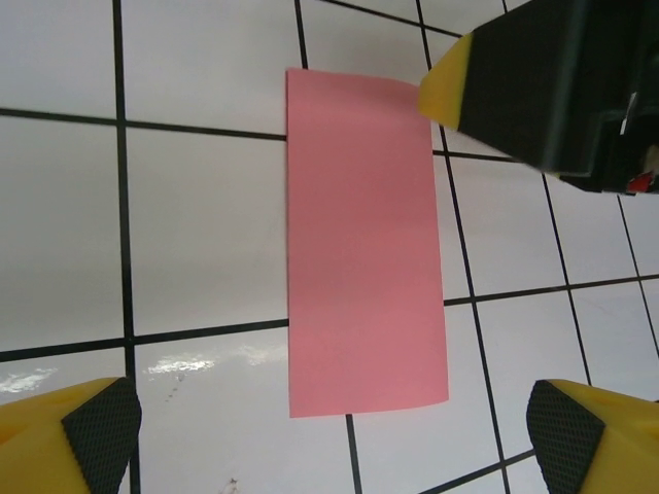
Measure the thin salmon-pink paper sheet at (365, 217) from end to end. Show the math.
Actual size: about 20.1 cm
Opposite edges: (364, 76), (368, 411)
Size in pixels = sqrt((368 - 364)^2 + (411 - 76)^2) = 335 px
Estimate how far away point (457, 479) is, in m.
0.228
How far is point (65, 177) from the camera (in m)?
0.174
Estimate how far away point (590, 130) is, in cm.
12.9
